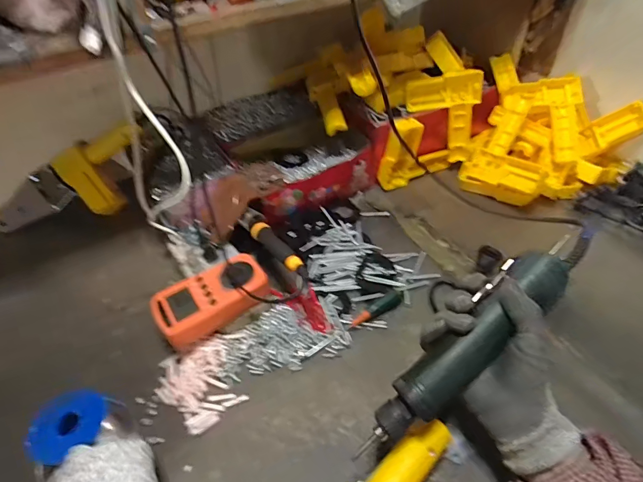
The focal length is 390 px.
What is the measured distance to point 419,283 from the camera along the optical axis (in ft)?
1.72

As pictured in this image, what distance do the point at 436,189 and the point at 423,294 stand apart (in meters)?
0.23

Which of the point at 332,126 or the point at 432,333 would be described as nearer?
the point at 432,333

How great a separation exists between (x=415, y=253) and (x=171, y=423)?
370mm

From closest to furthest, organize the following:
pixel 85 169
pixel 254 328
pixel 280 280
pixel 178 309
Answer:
pixel 178 309 → pixel 254 328 → pixel 280 280 → pixel 85 169

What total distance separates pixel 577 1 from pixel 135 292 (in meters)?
0.78

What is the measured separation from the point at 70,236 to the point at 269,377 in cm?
40.5

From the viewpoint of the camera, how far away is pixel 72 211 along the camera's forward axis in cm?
63.1

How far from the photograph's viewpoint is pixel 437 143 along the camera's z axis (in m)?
0.66

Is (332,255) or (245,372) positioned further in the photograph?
(332,255)

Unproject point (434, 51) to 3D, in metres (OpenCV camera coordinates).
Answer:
(0.183, -0.308, 0.634)

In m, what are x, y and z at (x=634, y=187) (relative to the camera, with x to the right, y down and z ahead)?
(0.478, -0.082, 0.598)

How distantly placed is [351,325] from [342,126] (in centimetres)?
31.7

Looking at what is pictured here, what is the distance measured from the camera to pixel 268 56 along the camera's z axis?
71.1cm

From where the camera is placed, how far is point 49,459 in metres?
0.34

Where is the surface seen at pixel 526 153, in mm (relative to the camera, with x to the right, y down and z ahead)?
(331, -141, 630)

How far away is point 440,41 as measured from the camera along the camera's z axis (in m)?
0.62

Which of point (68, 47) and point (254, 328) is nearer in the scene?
point (68, 47)

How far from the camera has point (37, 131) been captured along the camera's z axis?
70.4cm

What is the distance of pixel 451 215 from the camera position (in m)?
0.66

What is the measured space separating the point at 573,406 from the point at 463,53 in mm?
599

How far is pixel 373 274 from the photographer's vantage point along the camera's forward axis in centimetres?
52.9

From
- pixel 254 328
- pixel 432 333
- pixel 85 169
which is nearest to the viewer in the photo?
pixel 432 333
